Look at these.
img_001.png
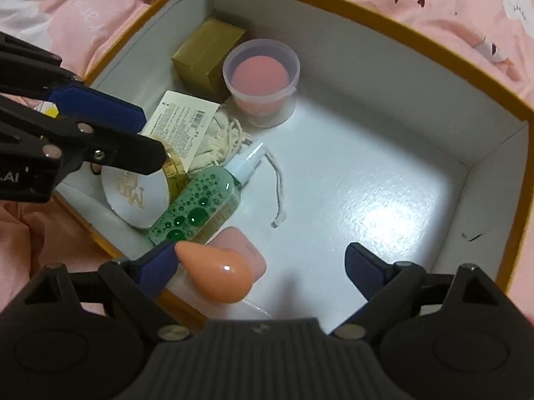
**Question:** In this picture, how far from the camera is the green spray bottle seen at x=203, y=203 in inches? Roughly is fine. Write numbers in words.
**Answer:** Eight inches.

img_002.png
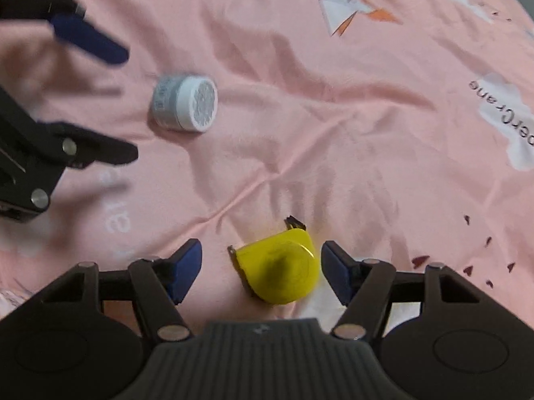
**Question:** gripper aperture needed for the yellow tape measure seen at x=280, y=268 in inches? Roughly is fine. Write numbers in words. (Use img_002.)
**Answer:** Two inches.

